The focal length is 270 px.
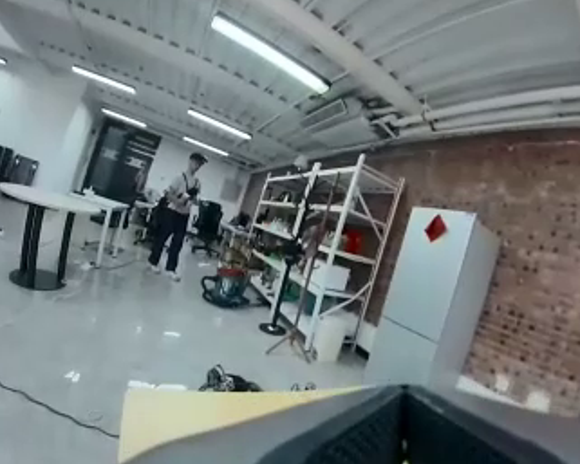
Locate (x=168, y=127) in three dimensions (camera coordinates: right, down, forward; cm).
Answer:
(-279.8, -230.2, 625.2)

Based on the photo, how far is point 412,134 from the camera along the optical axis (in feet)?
8.778

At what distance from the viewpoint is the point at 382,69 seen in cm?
245.2

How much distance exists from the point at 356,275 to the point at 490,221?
1.667m

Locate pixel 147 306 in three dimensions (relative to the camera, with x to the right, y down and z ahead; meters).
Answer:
(-1.477, 0.709, 2.803)

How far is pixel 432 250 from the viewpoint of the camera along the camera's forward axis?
62.70 inches

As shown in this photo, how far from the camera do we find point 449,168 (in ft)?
7.702

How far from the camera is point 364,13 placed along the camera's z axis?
188.0 cm

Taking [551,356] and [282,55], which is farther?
[282,55]

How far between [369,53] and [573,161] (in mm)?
2086

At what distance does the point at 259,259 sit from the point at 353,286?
236.5 centimetres

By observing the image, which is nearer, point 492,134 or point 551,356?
point 551,356

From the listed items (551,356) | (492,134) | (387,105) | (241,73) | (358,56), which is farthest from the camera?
(241,73)

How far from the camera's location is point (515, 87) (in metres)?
1.720

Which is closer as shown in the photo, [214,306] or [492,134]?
[492,134]

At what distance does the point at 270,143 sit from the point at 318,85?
3.332 m

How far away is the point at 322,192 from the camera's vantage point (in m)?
4.089

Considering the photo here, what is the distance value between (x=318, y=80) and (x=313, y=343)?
2.543m

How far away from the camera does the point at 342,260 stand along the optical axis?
10.847ft

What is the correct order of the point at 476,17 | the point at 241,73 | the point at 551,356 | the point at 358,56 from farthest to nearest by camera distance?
the point at 241,73 > the point at 358,56 > the point at 476,17 > the point at 551,356

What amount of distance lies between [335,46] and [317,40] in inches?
6.84

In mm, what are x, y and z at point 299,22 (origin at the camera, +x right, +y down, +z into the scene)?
(-50, -1772, 2103)

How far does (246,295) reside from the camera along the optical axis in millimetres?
4104
